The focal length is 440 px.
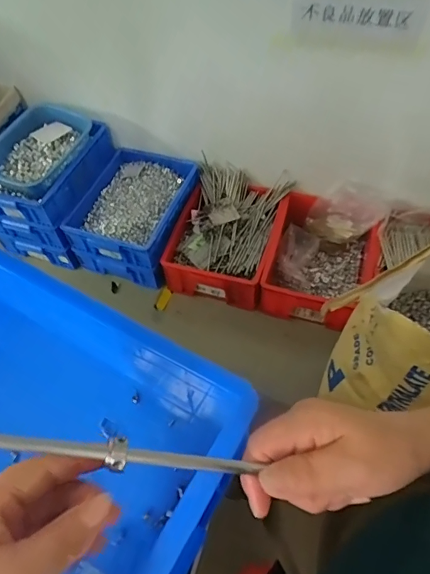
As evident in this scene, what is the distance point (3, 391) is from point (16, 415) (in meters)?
0.030

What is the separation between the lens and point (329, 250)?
1.487 metres

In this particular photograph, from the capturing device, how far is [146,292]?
1.542 metres

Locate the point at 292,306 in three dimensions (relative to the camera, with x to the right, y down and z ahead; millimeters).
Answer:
(233, 60, 1325)

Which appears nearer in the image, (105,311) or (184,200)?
(105,311)

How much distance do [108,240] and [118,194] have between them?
24.2cm

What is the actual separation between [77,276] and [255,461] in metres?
1.289

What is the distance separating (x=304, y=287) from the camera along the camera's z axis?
4.717ft

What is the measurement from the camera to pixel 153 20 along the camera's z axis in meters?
1.209

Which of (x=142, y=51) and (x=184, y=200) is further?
(x=184, y=200)

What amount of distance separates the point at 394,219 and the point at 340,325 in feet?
1.204

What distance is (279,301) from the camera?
1322 millimetres

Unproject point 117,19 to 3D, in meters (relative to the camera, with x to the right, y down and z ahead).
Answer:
(-0.289, -0.788, 1.301)

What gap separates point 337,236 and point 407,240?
23.1 centimetres

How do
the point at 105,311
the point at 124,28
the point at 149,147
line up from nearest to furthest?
1. the point at 105,311
2. the point at 124,28
3. the point at 149,147

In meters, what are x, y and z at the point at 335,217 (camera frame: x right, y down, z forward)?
(0.416, -0.240, 1.523)

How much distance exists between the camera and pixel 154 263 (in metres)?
1.379

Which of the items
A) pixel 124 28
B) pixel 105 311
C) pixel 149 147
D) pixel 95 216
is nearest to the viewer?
pixel 105 311

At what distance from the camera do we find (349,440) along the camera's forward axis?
0.888ft

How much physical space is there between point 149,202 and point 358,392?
944 millimetres

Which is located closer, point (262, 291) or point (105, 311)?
point (105, 311)

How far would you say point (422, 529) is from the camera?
256mm

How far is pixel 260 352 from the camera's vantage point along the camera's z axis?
4.481ft
